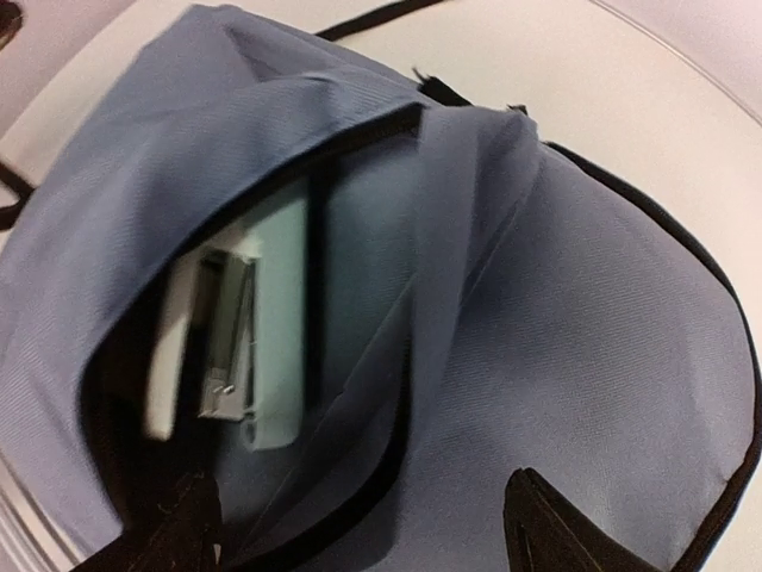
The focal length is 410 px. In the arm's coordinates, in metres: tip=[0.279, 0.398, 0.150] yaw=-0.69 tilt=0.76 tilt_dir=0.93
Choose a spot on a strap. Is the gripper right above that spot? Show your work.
Strap: at (379, 17)
Spot straight below the gripper: (388, 444)
Gap right in the image ~ -0.002 m
Gap up in the image ~ 0.372 m
Image right, in the arm's axes = (cos(yaw), sin(yaw)) = (cos(-0.69), sin(-0.69)) = (0.771, -0.637)
Image up, in the arm's axes = (-sin(yaw), cos(yaw)) = (0.637, 0.771)
Move = gap right * image right + gap up * image up = -0.002 * (0.771, -0.637) + 0.372 * (0.637, 0.771) = (0.235, 0.288) m
Target = tip + move = (0.279, 0.398) + (0.235, 0.288) = (0.514, 0.686) m
Distance to move = sqrt(0.235**2 + 0.288**2) = 0.372 m
Lined up (within 0.02 m)? 0.372 >= 0.02, so no
